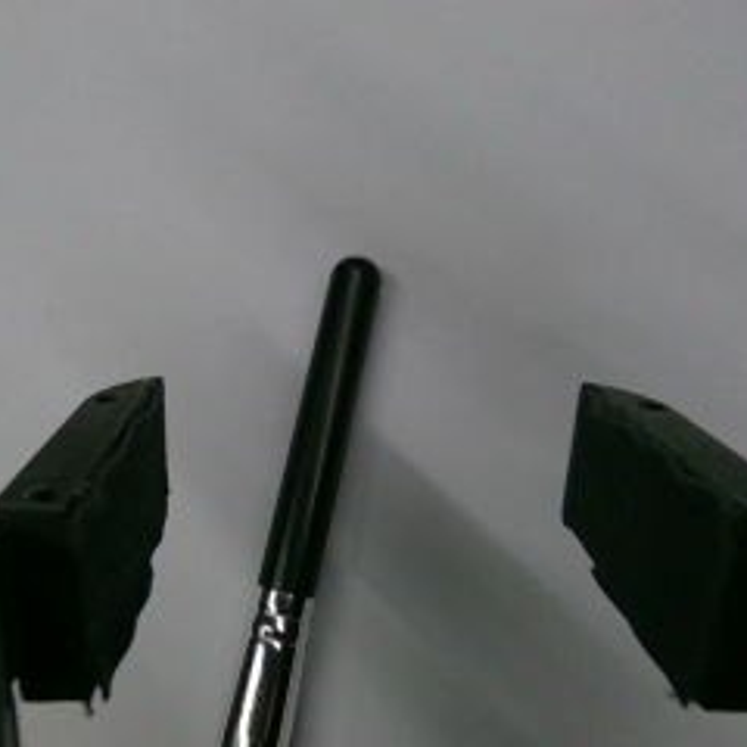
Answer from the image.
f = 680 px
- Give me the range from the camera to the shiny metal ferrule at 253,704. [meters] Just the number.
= 0.131
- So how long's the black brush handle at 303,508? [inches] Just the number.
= 2.9
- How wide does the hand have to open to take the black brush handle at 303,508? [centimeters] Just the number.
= 1.1
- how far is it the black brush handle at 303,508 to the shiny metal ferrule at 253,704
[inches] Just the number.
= 1.5
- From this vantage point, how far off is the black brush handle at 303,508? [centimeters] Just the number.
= 13.9
